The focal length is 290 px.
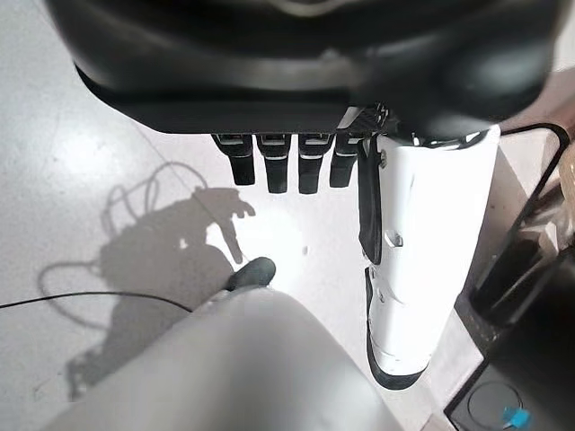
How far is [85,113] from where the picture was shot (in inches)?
20.14

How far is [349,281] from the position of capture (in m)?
0.608

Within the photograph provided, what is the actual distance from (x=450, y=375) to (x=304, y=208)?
57.8cm

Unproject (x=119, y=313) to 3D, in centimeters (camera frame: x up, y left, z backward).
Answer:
(-18.9, 32.4, -53.4)

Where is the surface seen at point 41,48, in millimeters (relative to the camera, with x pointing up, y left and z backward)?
(279, 435, -494)

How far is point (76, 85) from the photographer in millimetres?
507

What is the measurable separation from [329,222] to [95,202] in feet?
1.422

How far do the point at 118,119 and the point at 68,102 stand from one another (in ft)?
0.284

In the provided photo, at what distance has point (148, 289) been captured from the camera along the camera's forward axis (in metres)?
0.540

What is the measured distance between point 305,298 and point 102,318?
1.233ft

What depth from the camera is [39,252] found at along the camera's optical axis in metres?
0.506

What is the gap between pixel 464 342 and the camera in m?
0.735

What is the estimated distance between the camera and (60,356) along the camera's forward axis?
0.517 m

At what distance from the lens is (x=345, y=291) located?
60.6 centimetres

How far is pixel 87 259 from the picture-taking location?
519mm

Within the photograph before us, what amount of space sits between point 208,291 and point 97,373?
245 mm

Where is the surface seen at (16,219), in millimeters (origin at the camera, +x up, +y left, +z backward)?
(-15, 484, -502)

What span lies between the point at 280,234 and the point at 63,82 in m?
0.468
